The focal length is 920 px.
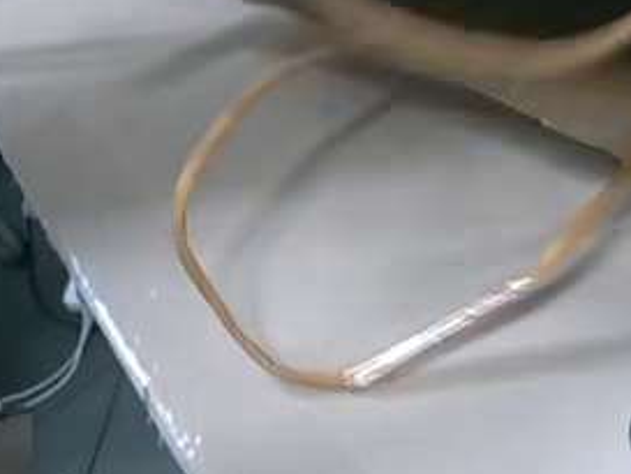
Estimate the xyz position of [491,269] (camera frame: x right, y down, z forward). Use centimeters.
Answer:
(4.1, 0.8, 22.2)

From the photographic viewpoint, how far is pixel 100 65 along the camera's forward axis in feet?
0.99

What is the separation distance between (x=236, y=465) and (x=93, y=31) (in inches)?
6.98

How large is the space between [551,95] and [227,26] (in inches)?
4.59

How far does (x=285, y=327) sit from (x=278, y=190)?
4.5 centimetres

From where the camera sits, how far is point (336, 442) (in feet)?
0.65

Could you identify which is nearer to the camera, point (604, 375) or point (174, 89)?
point (604, 375)

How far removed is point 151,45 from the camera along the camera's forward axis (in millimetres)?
304

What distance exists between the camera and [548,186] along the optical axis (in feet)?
0.77

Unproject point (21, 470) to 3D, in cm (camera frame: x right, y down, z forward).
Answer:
(-3.0, 2.4, 9.0)

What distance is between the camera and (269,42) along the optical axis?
29.3 cm

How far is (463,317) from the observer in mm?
215

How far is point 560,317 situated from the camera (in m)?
0.21

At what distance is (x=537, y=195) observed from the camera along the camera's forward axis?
0.768 ft

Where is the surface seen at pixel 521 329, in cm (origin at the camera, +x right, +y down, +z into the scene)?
(4.6, 2.1, 21.0)

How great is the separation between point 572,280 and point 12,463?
0.515 ft

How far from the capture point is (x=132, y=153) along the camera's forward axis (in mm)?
271

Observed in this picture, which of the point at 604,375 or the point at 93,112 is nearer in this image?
the point at 604,375

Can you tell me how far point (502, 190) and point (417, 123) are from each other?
34 millimetres
